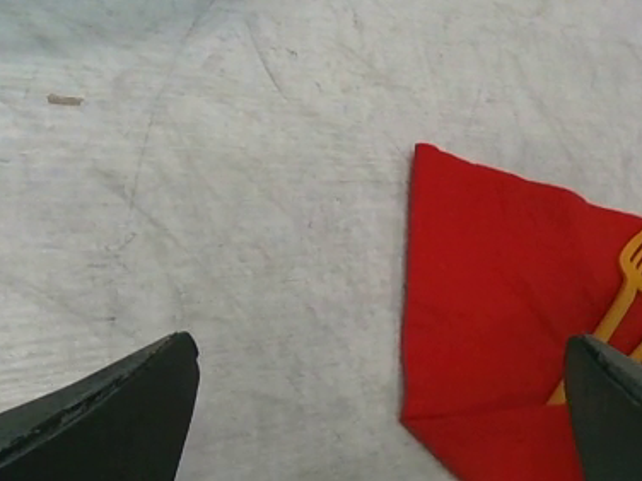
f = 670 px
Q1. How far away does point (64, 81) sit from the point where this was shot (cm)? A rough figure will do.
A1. 24 cm.

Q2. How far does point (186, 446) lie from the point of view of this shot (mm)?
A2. 218 mm.

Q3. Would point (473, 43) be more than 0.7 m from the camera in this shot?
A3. Nope.

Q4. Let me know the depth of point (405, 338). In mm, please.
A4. 258 mm.

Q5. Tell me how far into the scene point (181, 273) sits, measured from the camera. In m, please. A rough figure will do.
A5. 0.24 m.

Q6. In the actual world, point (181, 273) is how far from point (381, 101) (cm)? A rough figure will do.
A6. 12 cm.

